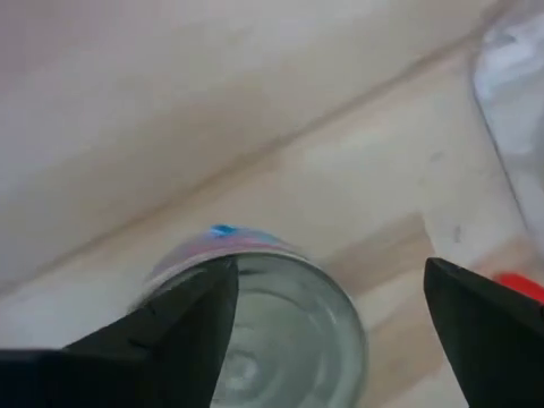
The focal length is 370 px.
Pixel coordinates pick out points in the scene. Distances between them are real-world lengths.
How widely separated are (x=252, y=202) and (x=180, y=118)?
0.142ft

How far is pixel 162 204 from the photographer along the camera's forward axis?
0.489ft

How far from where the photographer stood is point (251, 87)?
14.7 centimetres

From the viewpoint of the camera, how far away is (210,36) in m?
0.14

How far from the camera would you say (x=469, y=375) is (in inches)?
3.17

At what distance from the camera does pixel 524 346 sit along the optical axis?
0.208ft

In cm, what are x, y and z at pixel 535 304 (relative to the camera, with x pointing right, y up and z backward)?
(5.4, -2.1, -7.1)

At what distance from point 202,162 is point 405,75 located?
9.5cm

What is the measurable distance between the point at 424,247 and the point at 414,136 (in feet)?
0.17

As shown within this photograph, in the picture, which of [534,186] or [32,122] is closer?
[32,122]

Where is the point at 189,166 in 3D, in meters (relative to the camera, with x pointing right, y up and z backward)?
(-0.032, 0.015, -0.148)

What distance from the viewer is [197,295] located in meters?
0.08

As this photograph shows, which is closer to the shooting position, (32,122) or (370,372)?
(32,122)

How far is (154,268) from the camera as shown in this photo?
0.501 ft

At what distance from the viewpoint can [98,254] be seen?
14.8cm

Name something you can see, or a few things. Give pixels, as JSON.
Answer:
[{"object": "tin can", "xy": [264, 329]}]

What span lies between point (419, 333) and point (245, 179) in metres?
0.12

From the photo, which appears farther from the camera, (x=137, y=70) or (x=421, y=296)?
(x=421, y=296)
